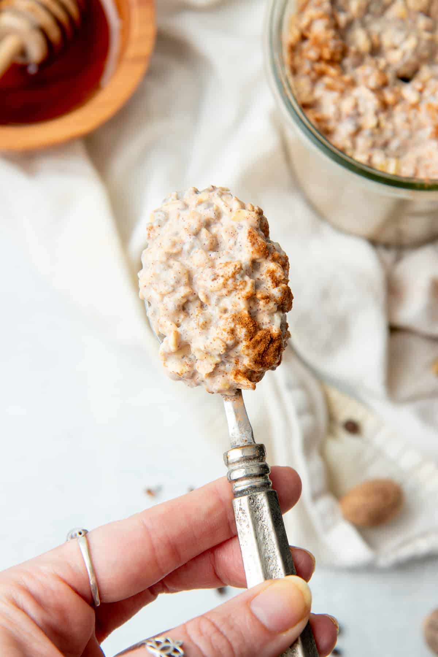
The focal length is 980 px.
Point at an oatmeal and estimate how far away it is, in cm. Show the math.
Location: (215, 290)
Opposite edges: (193, 188), (233, 393)
Span in pixels = √((233 − 193)² + (393 − 188)²) = 209 px
Real span ≈ 5.9 cm
Depth = focal length × real span ÷ span in pixels = 980 × 5.9 ÷ 209 = 27.7 cm
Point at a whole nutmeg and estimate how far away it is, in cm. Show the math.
Location: (372, 502)
Opposite edges: (342, 512), (402, 492)
Span in pixels = √((402 − 342)² + (512 − 492)²) = 63 px
Real span ≈ 2.5 cm
Depth = focal length × real span ÷ span in pixels = 980 × 2.5 ÷ 63 = 38.9 cm
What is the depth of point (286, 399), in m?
0.384
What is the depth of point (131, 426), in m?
0.402
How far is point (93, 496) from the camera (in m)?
0.402
